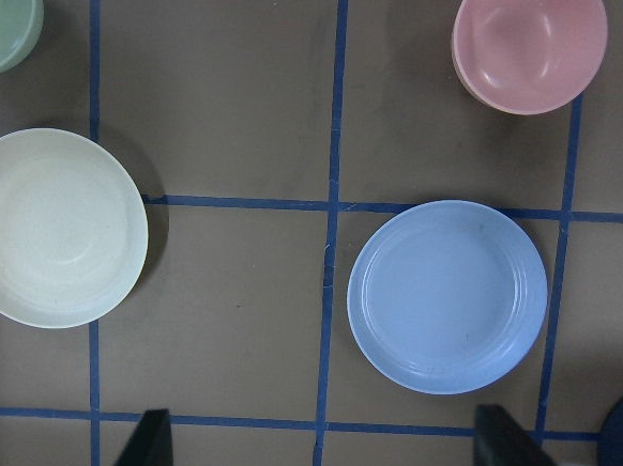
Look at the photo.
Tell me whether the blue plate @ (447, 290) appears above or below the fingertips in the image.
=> Above.
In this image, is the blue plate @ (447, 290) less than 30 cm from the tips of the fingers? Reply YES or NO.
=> NO.
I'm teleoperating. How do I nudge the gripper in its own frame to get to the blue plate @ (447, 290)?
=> Right: 16.0 cm, down: 3.5 cm, forward: 36.0 cm.
